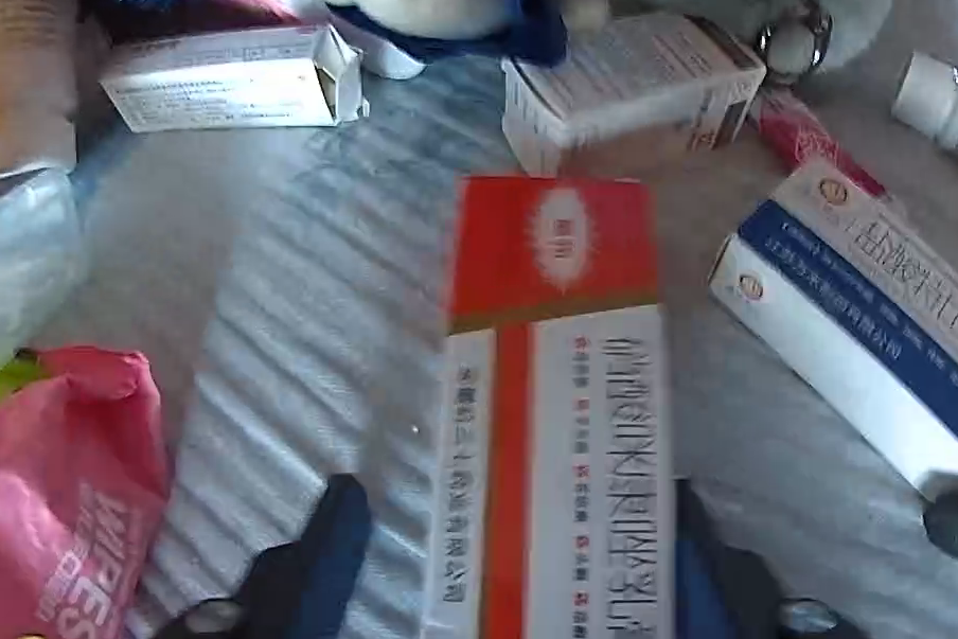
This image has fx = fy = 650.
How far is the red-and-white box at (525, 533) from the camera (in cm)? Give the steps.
Physical span ≈ 3.9 cm
Opposite edges: (428, 530), (674, 539)
Apparent span = √((674 - 428)² + (539 - 530)²) = 246 px
Distance from the camera = focal length × physical span / apparent span = 650 × 3.9 / 246 = 10.3 cm
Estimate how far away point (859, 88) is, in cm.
17.8
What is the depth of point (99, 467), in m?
0.111
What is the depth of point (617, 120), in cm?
13.9
